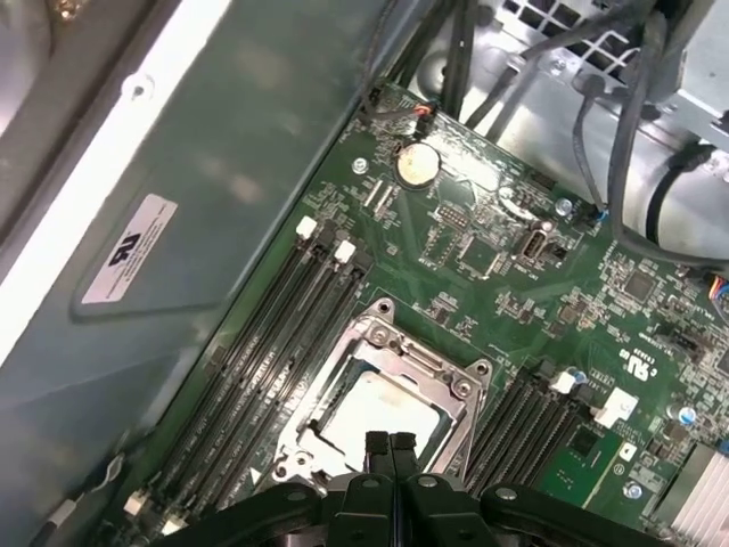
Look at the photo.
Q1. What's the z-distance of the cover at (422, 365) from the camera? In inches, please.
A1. Around 8.3 in

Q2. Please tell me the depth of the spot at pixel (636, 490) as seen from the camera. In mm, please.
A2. Around 215 mm

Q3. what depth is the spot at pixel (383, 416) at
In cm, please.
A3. Around 20.9 cm

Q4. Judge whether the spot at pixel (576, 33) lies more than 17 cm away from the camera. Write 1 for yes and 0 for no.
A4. 1

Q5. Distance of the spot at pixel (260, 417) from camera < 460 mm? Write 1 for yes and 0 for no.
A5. 1

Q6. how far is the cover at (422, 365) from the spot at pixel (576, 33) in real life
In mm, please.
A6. Around 170 mm

